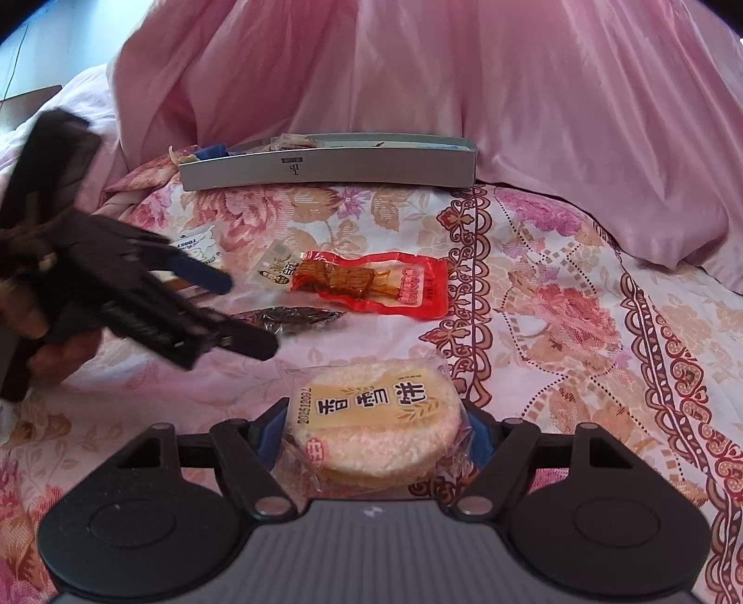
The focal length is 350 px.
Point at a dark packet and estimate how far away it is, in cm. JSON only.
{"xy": [293, 318], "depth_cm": 23.7}
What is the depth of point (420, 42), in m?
0.384
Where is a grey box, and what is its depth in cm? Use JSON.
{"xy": [325, 167], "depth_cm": 30.9}
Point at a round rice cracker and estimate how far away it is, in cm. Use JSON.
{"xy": [376, 432], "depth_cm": 10.6}
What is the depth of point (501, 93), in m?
0.432
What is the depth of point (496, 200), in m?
0.298
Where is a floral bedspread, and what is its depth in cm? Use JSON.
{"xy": [557, 302], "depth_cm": 25.2}
